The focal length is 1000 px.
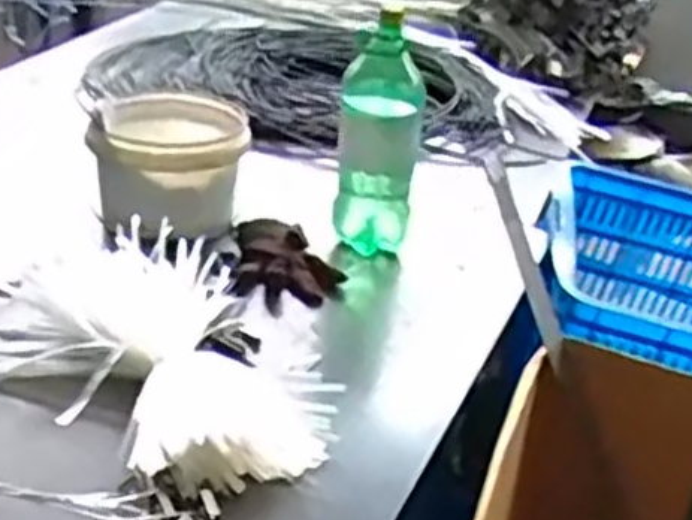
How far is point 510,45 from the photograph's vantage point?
2.27 metres

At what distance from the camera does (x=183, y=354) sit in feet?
3.48

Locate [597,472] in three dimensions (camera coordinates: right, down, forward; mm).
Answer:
(314, 267, 1251)

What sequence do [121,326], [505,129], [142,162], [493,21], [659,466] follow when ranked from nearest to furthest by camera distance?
[121,326], [659,466], [142,162], [505,129], [493,21]

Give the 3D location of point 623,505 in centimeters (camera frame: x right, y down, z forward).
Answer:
(34.7, 30.7, 124.9)

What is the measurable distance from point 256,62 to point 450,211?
61.3 centimetres

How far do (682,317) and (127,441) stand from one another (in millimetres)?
1276

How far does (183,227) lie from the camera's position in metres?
1.34

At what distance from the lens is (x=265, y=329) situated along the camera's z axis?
119.8 centimetres

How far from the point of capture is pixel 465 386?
1.18 meters

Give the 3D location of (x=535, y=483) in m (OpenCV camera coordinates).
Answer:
(0.245, 0.289, 1.290)

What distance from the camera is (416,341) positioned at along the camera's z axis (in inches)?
49.83

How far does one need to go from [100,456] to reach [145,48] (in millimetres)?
1313

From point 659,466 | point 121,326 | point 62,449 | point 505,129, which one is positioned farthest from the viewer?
point 505,129

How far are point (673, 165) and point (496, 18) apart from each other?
20.53 inches

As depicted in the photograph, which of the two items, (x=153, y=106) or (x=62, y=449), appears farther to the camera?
(x=153, y=106)

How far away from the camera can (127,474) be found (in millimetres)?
902

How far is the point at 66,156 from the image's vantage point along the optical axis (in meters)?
1.57

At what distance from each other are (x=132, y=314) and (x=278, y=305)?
0.22 meters

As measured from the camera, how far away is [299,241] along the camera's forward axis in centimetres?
133.3

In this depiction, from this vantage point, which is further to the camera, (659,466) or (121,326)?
(659,466)

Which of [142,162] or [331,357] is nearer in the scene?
[331,357]

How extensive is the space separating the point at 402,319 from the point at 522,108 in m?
0.86
